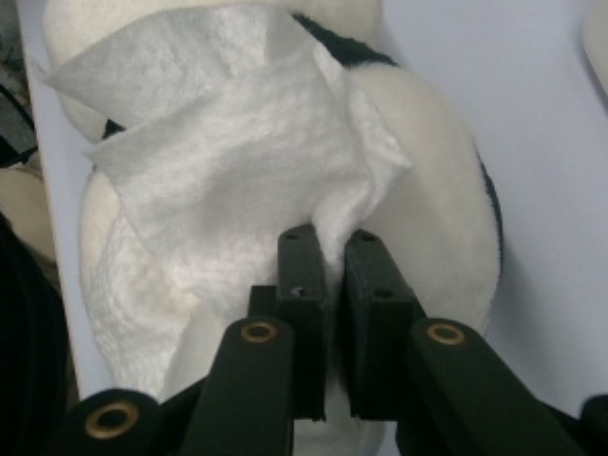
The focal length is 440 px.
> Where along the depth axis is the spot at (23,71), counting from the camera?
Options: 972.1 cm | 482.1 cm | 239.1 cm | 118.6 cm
118.6 cm
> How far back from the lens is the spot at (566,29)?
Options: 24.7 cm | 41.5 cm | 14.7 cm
24.7 cm
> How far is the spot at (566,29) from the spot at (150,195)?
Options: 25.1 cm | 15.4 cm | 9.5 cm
25.1 cm
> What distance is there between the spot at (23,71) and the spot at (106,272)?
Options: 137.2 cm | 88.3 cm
137.2 cm
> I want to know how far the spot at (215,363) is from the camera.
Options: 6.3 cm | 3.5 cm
6.3 cm
